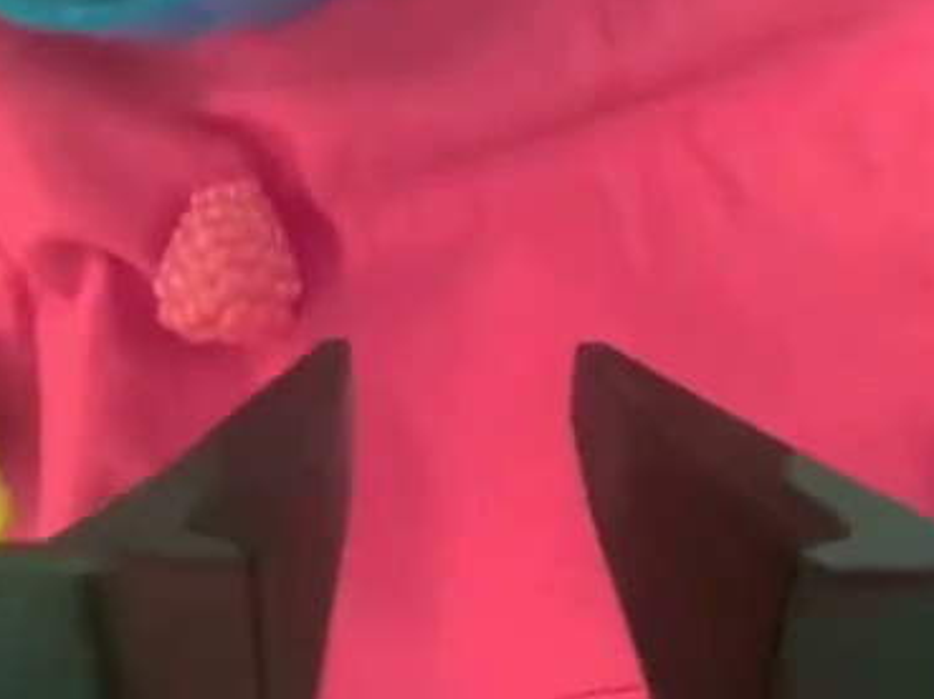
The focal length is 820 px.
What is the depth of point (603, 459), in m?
0.095
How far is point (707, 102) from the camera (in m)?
0.131
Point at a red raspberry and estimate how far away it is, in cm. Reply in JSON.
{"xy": [226, 272], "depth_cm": 13.4}
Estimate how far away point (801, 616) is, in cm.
5.9
